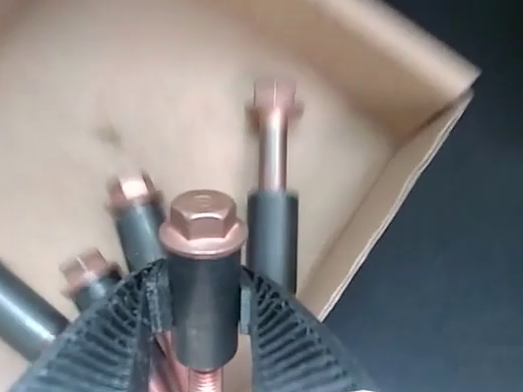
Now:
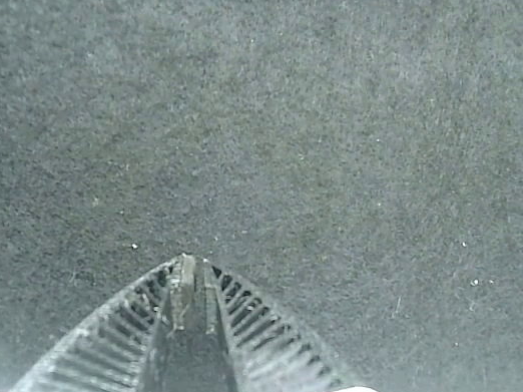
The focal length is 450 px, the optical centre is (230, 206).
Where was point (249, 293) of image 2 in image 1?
on the gripper
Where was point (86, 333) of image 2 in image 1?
on the gripper
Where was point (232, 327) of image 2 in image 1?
on the gripper
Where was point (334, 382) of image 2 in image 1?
on the gripper
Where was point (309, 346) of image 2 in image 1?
on the gripper
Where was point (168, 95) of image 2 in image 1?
out of view
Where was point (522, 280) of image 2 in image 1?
out of view
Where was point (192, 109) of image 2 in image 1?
out of view
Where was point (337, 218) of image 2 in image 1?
out of view
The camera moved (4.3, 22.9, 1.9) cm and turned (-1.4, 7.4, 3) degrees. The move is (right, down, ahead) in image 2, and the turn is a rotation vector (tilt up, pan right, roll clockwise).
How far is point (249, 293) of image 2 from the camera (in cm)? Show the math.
Same point in image 1: it moves with the camera, so can't triangulate
Estimated depth ≈ 11.8 cm
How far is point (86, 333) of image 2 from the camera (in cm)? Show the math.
Same point in image 1: it moves with the camera, so can't triangulate
Estimated depth ≈ 10.2 cm
